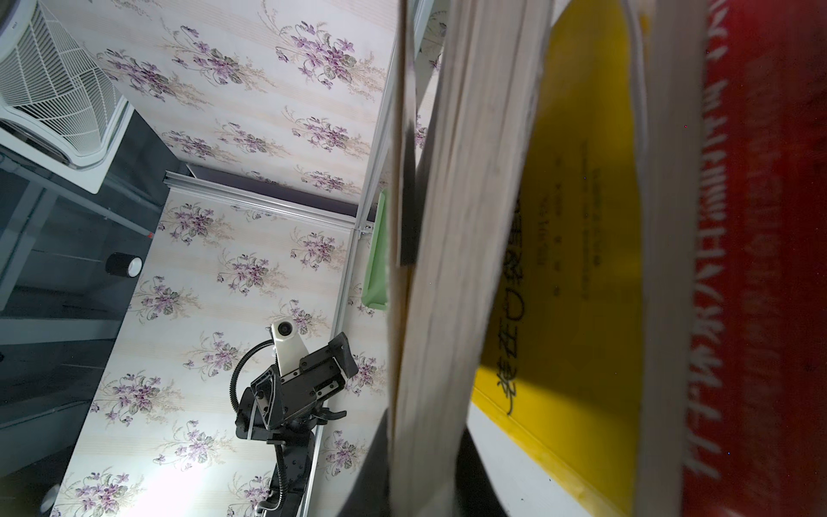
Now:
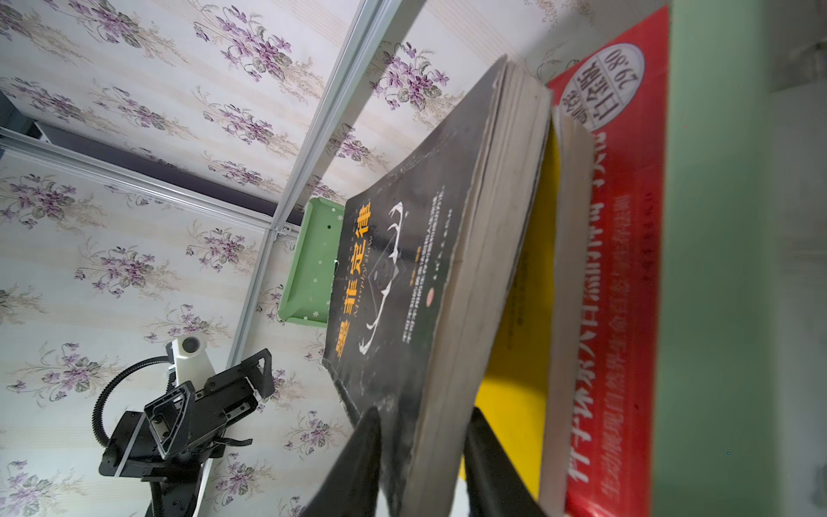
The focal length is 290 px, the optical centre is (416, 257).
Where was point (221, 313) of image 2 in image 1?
[320, 307]
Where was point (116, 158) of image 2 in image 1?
[237, 183]
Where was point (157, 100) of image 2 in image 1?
[258, 126]
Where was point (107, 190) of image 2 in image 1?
[233, 209]
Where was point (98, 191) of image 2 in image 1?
[227, 210]
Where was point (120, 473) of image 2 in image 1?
[251, 437]
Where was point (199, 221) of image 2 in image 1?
[298, 227]
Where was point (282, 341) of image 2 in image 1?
[371, 331]
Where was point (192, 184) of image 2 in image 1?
[290, 196]
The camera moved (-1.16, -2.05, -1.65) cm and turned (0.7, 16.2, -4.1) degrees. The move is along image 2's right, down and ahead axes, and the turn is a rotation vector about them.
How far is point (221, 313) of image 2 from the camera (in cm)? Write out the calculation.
In image 1: (320, 307)
Lens distortion: small
With the camera's turn undone = (320, 307) rotated by (-0.7, -16.2, 4.1) degrees = (212, 307)
Parallax in x = 212 - 221 = -9 px, too small to triangulate
Depth ≈ 82.1 cm
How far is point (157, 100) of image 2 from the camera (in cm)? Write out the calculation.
In image 1: (258, 126)
Lens distortion: small, but non-square pixels can throw off triangulation
Depth ≈ 57.0 cm
